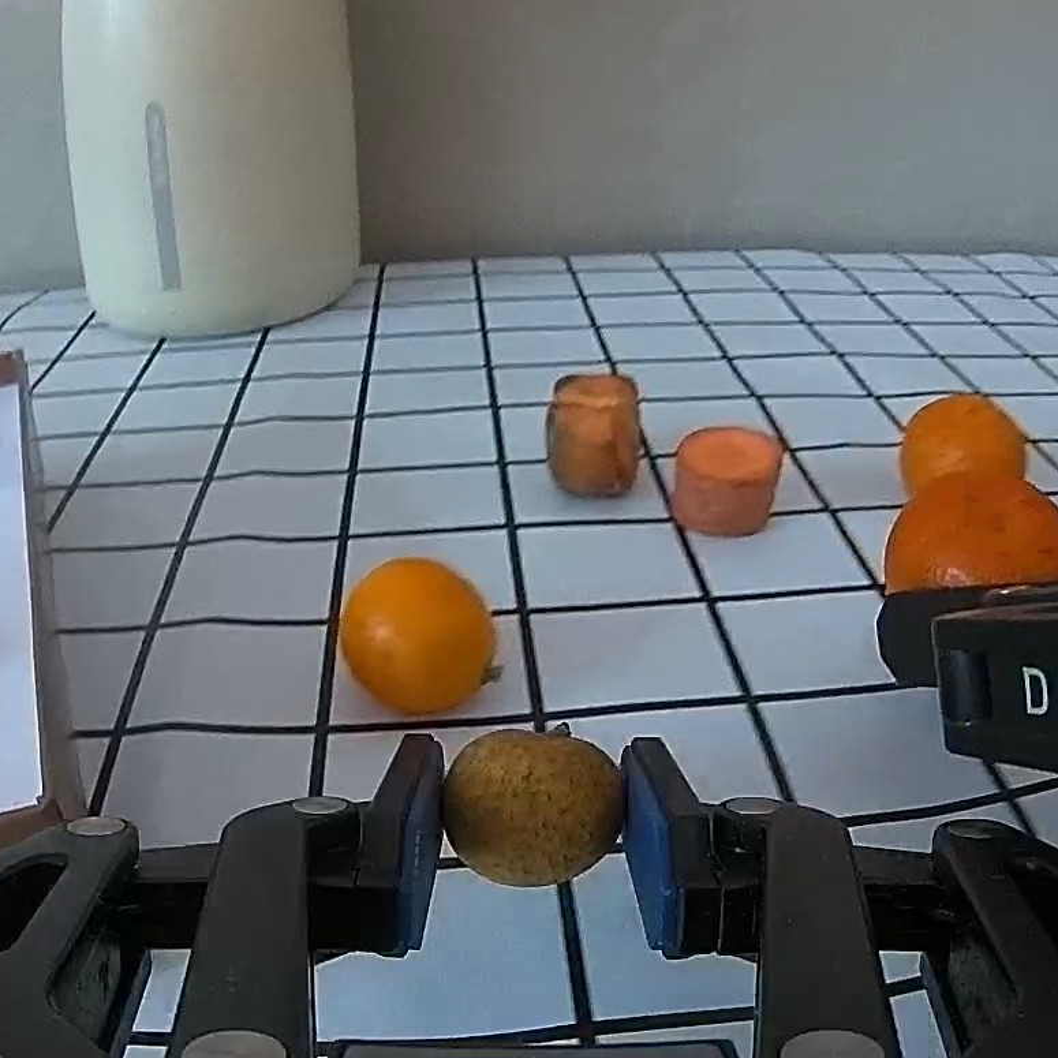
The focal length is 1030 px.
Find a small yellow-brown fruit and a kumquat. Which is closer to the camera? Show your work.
Small yellow-brown fruit: at (534, 807), depth ≈ 13.7 cm
Kumquat: at (418, 636), depth ≈ 20.8 cm
Comparison: 13.7 < 20.8
Closer: small yellow-brown fruit
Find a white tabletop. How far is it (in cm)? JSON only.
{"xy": [807, 340], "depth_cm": 41.7}
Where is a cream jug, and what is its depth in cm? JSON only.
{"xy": [209, 26], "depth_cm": 36.3}
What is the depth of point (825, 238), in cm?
55.1
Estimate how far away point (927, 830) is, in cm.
18.7
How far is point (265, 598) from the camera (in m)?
0.259
